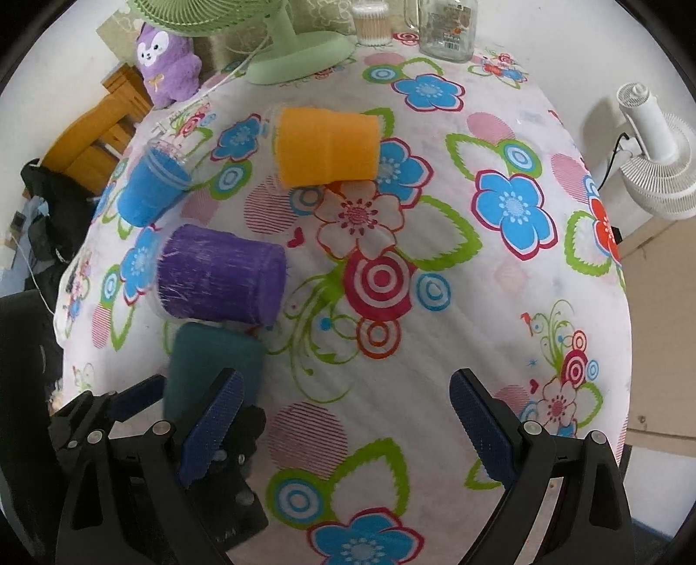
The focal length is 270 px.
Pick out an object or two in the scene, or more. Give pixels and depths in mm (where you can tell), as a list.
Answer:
- cotton swab box (370,21)
- glass jar (448,26)
- white fan (656,160)
- purple plush toy (167,65)
- floral tablecloth (435,304): 171 mm
- wooden chair (100,126)

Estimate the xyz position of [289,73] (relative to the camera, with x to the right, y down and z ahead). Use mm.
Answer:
(-77, -307, 266)

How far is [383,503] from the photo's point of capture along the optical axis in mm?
144

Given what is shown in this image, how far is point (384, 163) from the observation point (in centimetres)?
20.7

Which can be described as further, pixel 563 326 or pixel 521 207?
pixel 521 207

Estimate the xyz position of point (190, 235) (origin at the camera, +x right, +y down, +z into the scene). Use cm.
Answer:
(-9.8, -3.9, 14.5)

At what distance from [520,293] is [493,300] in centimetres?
2.3

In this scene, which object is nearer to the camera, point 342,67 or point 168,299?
point 168,299

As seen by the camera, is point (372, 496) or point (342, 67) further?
point (342, 67)

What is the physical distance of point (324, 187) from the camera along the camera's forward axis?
0.686ft

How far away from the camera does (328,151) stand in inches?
6.36

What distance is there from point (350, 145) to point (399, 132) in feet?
0.29

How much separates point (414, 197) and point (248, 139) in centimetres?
19.7

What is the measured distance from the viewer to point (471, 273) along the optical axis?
17.3cm

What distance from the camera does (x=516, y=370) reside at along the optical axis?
151mm

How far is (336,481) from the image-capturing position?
153 mm

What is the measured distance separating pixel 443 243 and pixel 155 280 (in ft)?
0.64

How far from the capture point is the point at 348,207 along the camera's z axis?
0.20m
